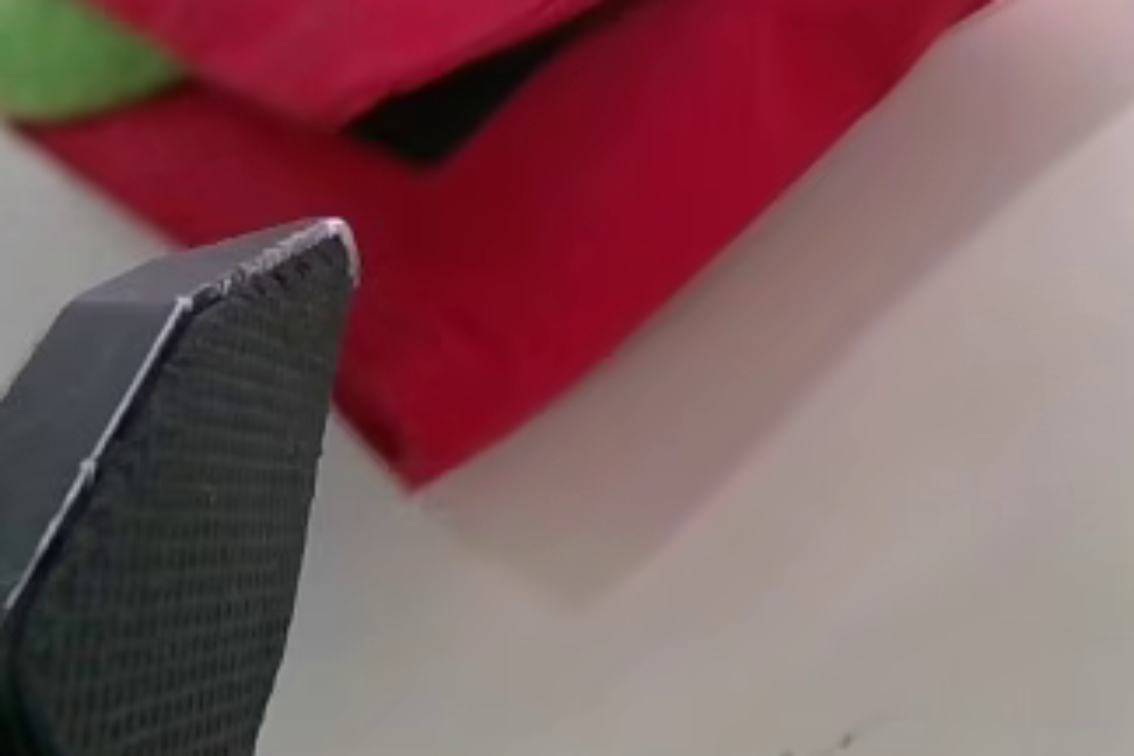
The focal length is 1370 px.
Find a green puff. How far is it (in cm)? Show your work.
Location: (40, 50)
Edge pixels: (20, 122), (90, 5)
Span in the image = sqrt((90 - 20)**2 + (122 - 5)**2) = 136 px
True span ~ 2.3 cm
Depth = focal length * true span / span in the image = 1370 * 2.3 / 136 = 23.2 cm
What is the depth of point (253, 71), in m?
0.186
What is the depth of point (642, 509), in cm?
18.1
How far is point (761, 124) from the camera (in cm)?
19.7
